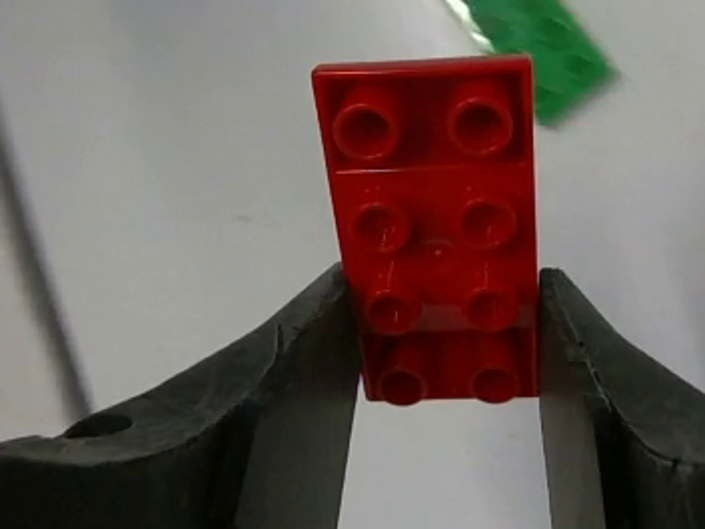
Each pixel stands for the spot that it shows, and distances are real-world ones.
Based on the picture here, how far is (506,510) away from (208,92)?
211mm

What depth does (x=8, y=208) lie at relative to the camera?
1.315 ft

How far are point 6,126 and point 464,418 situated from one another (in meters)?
0.25

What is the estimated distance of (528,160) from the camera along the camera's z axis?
11.2 cm

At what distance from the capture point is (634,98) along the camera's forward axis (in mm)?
262

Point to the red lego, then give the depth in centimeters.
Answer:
(432, 180), 11.7 centimeters

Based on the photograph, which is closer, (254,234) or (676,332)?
(676,332)

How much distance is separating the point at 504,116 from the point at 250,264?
0.25 m

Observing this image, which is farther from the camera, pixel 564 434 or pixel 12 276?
pixel 12 276

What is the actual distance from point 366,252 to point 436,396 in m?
0.03

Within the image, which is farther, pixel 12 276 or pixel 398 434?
pixel 12 276

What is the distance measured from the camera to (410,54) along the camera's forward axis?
0.30 metres

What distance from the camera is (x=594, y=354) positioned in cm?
9.6

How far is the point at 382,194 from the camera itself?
120 mm

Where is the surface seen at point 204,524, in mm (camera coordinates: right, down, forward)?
(-12, 22, 71)

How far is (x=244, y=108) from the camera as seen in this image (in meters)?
0.34

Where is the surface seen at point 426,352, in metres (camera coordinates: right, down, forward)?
(0.013, 0.015, 0.136)

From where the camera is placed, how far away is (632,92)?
26.2 cm
